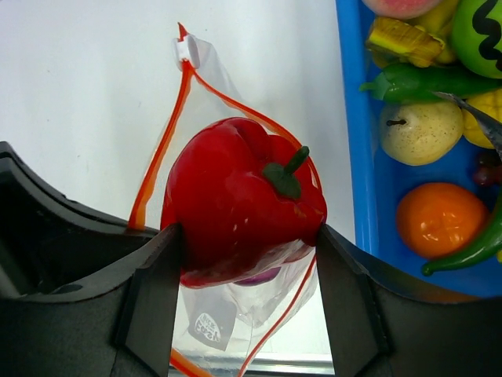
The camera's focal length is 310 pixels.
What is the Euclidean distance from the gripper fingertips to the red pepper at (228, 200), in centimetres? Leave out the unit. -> 3.1
